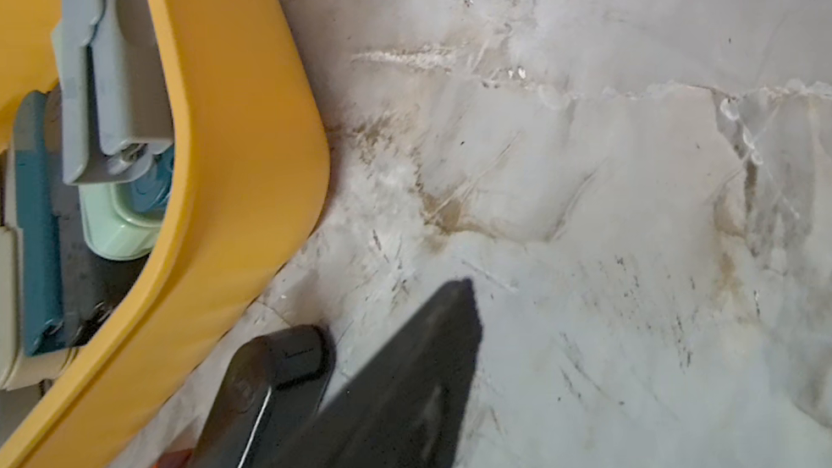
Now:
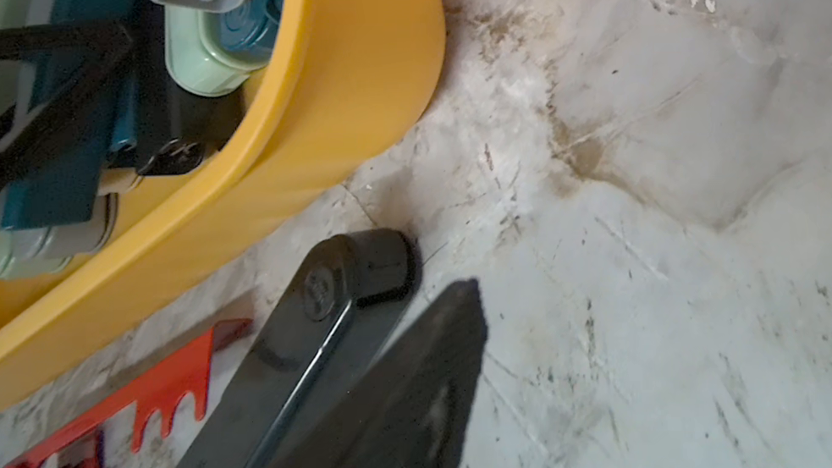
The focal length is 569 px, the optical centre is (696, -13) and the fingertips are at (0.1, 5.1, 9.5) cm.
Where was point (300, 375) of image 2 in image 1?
[241, 455]
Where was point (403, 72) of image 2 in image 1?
[291, 188]
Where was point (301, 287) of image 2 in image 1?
[226, 390]
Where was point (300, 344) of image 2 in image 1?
[233, 437]
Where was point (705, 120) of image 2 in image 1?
[529, 161]
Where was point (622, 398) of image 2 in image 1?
[498, 394]
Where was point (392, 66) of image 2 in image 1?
[280, 185]
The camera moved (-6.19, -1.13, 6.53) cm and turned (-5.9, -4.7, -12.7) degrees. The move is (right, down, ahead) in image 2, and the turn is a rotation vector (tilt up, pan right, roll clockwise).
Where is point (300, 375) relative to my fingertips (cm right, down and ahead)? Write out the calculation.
Match in image 1: (241, 455)
Lens distortion: small
Corrected for the turn = (241, 455) rotated by (5.9, 4.7, 12.7) degrees = (265, 250)
Parallax in y = 250 − 375 = -125 px
Pixels from centre = 250 − (-13) = 263 px
Depth = (focal length × move down − pixels from centre × move ahead) / parallax = (569 × (-1.13) − 263 × 6.53) / (-125) = (-642.97 − 1717.39) / (-125) = -2360.36 / (-125) = 18.9 cm
Right of the camera ≈ -13.2 cm
Down from the camera ≈ 12.0 cm
Offset = (right, down, depth) − fingertips = (-13.2, 12.0, 18.9) − (0.1, 5.1, 9.5) = (-13.3, 6.9, 9.4) cm
Between the fingers? no
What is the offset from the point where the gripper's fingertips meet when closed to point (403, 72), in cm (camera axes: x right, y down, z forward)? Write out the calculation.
Match in image 1: (291, 188)
Lens distortion: small
Corrected for the turn = (291, 188) rotated by (5.9, 4.7, 12.7) degrees = (340, 35)
Parallax in x = 340 − 403 = -63 px
Pixels from centre = 340 − 696 = -356 px
Depth = (focal length × move right − pixels from centre × move ahead) / parallax = (569 × (-6.19) − (-356) × 6.53) / (-63) = (-3522.11 − (-2324.68)) / (-63) = -1197.43 / (-63) = 19.0 cm
Right of the camera ≈ -9.8 cm
Down from the camera ≈ 2.6 cm
Offset = (right, down, depth) − fingertips = (-9.8, 2.6, 19.0) − (0.1, 5.1, 9.5) = (-9.9, -2.5, 9.5) cm
Between the fingers? no
